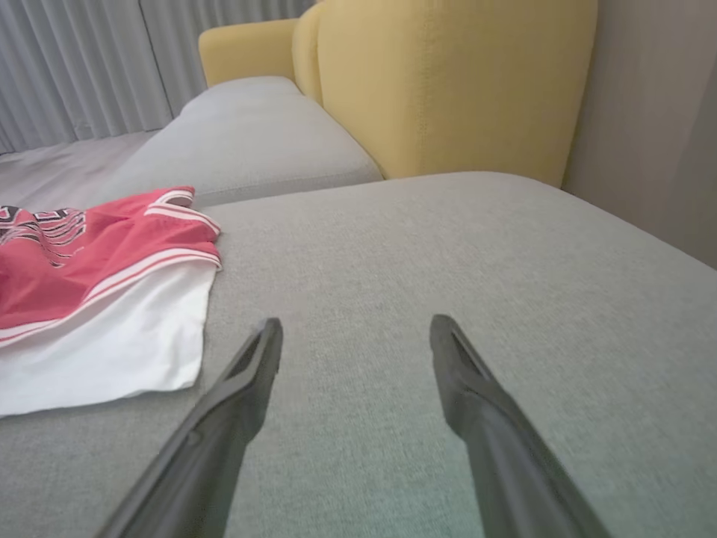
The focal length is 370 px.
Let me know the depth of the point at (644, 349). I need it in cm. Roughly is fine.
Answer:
22 centimeters
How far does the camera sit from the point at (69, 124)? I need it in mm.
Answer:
3278 millimeters
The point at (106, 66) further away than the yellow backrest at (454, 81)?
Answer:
yes
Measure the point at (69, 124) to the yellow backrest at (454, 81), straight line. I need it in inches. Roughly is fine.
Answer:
156 inches
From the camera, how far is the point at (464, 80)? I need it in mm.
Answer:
580 millimeters
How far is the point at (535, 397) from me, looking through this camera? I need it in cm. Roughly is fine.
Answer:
19 centimeters
